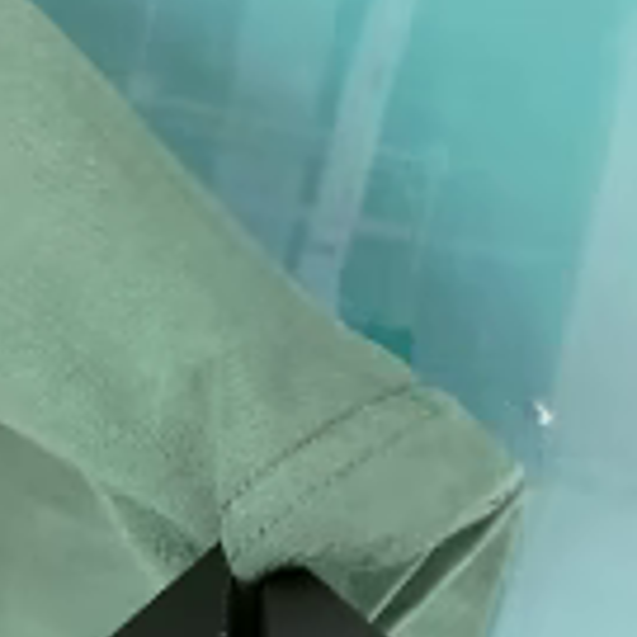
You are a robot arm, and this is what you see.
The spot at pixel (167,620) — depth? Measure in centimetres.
13 cm.
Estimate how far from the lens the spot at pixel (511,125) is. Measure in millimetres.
278 mm.
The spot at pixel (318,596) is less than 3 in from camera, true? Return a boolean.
False
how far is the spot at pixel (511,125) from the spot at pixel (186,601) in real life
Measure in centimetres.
18 cm.
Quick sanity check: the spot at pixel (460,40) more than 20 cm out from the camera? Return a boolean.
True
